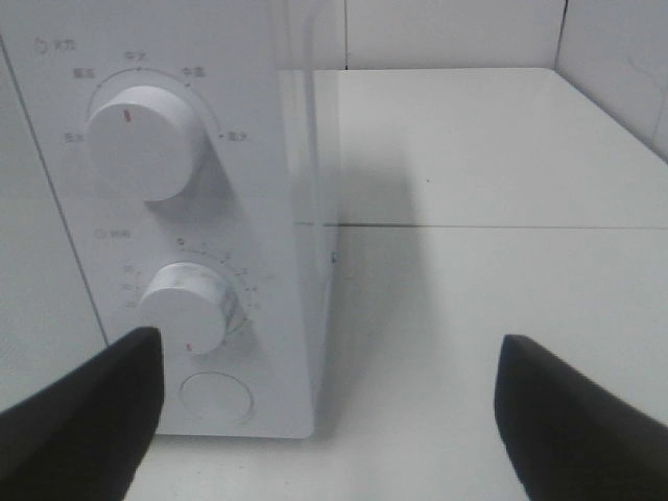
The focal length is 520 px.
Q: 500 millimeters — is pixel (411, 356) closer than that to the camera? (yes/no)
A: yes
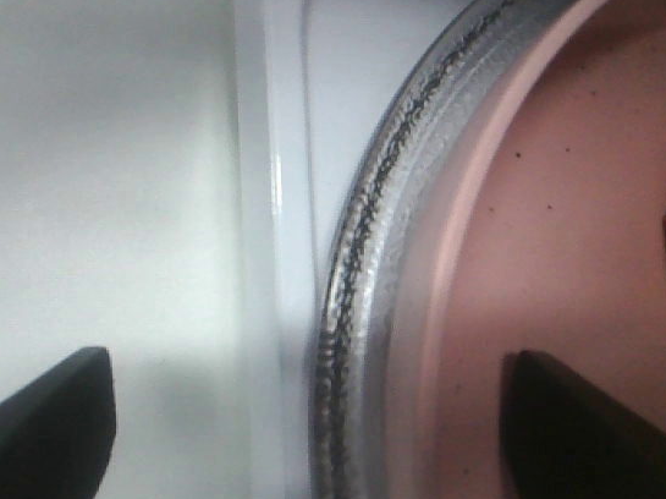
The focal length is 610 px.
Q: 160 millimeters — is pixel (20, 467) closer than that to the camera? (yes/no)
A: yes
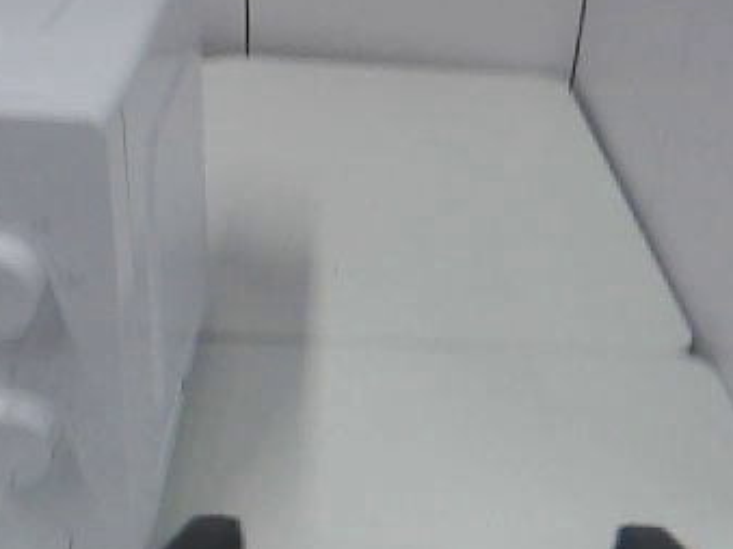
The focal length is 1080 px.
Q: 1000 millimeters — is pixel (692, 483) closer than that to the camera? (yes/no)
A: yes
